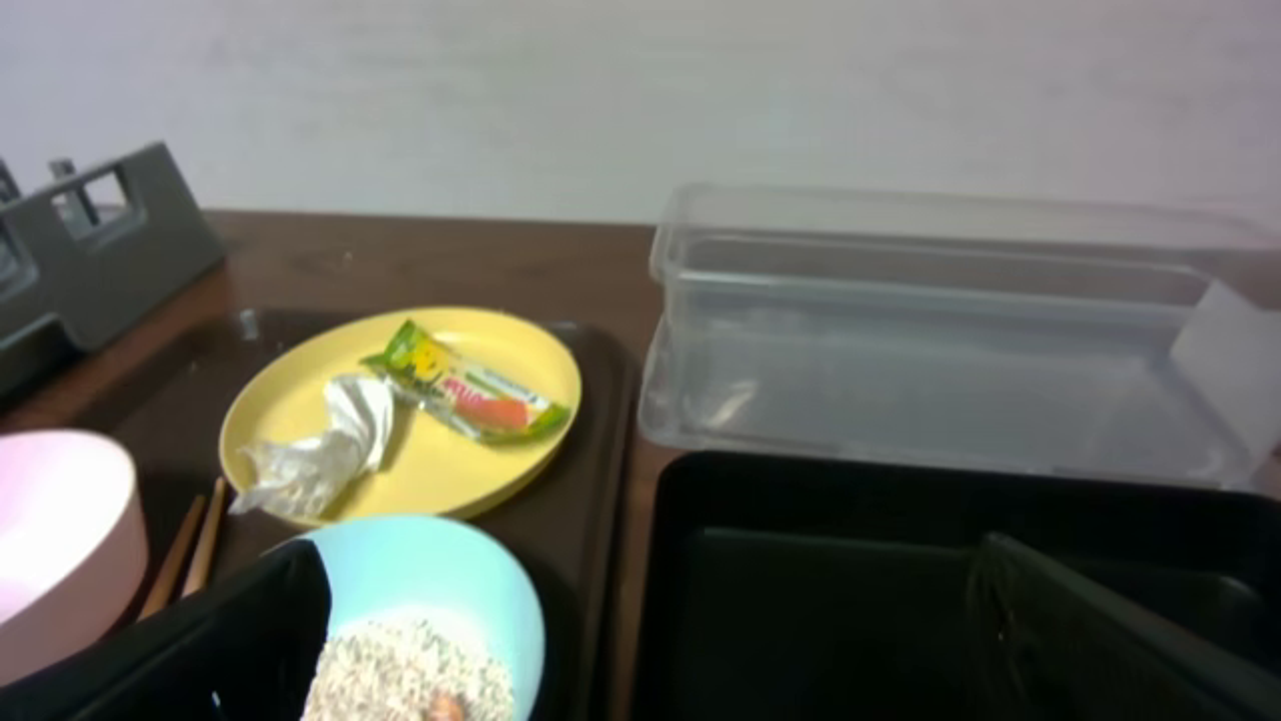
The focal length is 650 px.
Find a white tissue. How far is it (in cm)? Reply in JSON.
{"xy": [309, 467], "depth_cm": 28.5}
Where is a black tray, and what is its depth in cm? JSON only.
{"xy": [803, 623], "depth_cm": 26.1}
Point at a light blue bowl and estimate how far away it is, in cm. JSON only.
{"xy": [403, 559], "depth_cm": 24.9}
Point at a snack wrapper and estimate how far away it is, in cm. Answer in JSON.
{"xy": [495, 411], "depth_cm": 35.4}
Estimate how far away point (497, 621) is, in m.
0.239
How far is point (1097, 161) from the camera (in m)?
0.546
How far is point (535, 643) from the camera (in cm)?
20.9
